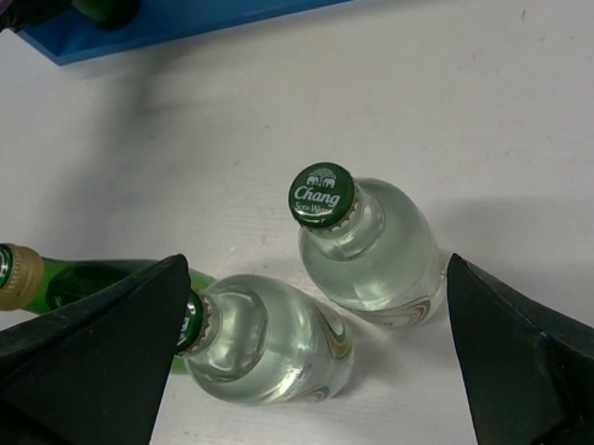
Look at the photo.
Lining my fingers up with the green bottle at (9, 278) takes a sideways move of 13.1 cm left.
